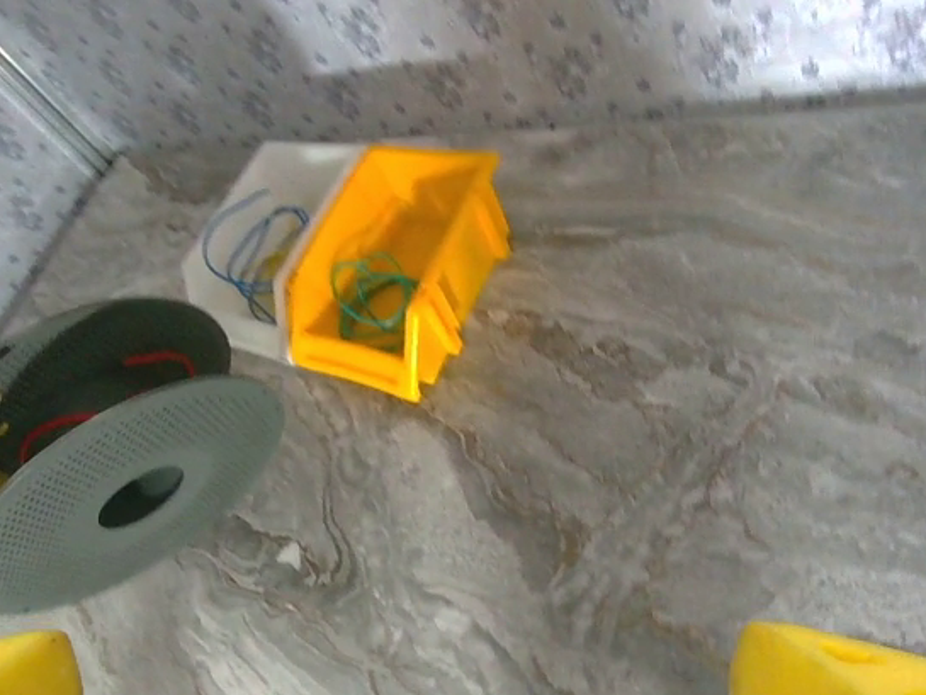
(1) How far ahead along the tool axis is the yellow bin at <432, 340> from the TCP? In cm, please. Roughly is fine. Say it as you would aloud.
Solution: thirty-seven centimetres
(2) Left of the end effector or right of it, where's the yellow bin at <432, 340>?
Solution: right
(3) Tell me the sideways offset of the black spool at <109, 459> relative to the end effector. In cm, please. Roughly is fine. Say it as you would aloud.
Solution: left by fourteen centimetres
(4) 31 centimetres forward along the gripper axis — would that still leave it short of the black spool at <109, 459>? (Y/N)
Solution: N
